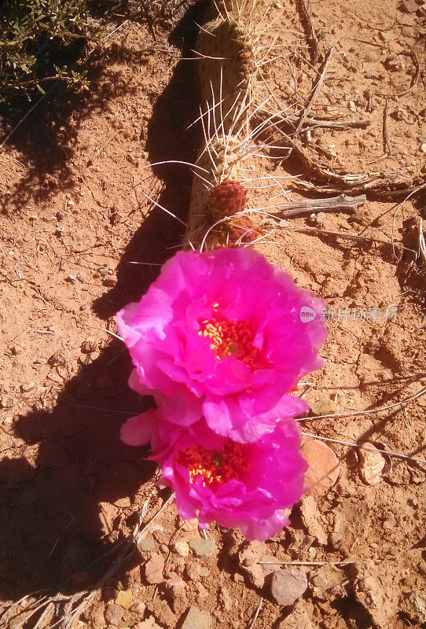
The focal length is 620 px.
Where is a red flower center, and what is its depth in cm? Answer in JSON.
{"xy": [216, 462], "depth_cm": 22.3}
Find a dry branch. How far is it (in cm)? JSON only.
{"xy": [322, 205], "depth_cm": 32.0}
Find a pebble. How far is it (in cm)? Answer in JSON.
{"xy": [320, 466], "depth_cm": 27.9}
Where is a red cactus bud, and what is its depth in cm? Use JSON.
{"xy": [225, 200], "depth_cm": 25.0}
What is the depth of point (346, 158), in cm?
33.4
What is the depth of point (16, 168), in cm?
32.1
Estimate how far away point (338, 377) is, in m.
0.294
